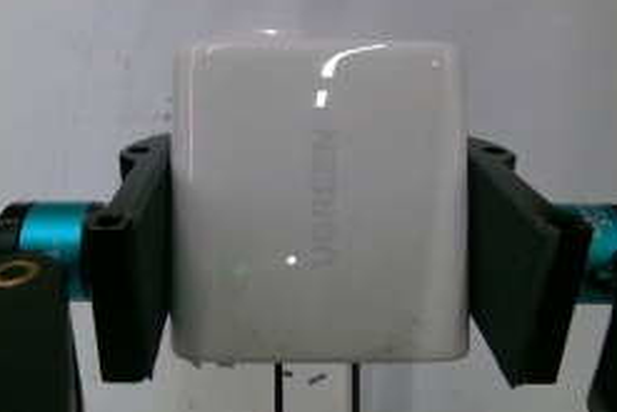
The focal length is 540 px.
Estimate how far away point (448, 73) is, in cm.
9.3
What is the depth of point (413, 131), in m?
0.09
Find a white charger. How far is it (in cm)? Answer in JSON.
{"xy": [318, 156], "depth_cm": 9.1}
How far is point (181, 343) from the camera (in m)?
0.09
